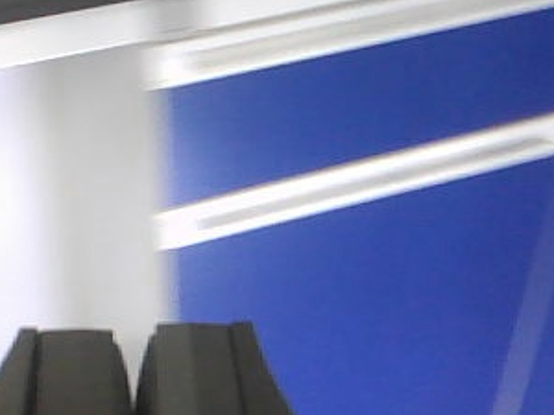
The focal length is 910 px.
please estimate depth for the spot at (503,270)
The spot at (503,270) sits about 89.6 cm away.
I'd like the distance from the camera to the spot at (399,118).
Close to 71.2 cm.
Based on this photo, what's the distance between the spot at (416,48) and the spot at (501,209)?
21.0 cm or so.
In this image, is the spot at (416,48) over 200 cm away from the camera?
No
